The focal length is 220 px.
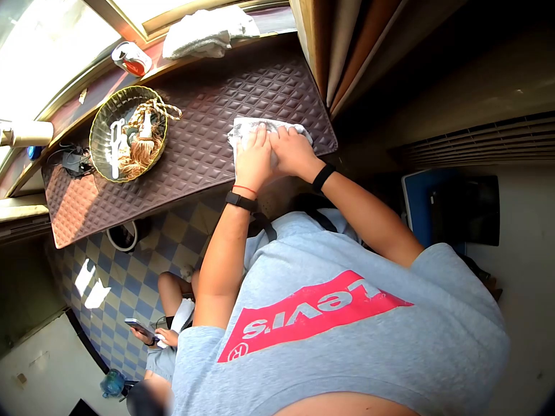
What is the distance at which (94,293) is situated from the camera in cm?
153.4

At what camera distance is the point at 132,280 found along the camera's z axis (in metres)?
1.535

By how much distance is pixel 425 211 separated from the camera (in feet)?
2.780

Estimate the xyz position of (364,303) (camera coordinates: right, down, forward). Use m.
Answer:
(0.100, 0.110, 0.222)

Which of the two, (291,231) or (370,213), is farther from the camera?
(291,231)

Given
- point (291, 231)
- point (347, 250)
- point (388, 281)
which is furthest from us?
point (291, 231)

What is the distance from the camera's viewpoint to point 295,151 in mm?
466

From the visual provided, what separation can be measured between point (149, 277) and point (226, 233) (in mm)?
1555

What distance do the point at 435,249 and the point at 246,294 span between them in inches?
12.28

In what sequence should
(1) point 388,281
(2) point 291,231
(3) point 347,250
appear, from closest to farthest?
(1) point 388,281 < (3) point 347,250 < (2) point 291,231

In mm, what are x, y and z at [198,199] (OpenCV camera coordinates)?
(-529, -57, 1407)

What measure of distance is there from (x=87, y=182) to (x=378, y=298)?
2.732 feet

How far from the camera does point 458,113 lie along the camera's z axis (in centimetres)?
41.0

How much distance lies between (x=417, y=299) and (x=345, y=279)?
10.4 cm

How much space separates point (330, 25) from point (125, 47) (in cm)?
44.7

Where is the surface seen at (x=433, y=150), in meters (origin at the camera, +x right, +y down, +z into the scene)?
(0.526, -0.191, 0.590)

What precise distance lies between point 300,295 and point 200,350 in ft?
0.561

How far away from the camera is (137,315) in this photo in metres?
1.569

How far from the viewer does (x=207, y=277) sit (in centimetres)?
39.0

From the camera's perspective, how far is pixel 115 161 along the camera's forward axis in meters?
0.465

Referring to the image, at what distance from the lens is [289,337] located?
0.223m

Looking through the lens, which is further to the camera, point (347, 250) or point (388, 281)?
point (347, 250)
